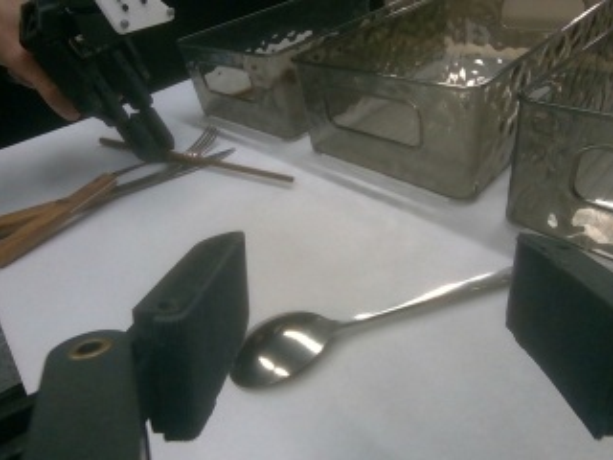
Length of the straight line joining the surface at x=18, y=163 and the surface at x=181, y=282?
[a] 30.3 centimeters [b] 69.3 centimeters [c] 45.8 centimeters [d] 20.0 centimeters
c
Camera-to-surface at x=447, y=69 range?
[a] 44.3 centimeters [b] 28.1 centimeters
a
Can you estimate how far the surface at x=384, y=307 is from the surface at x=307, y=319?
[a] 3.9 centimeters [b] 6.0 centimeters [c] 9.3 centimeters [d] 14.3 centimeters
a
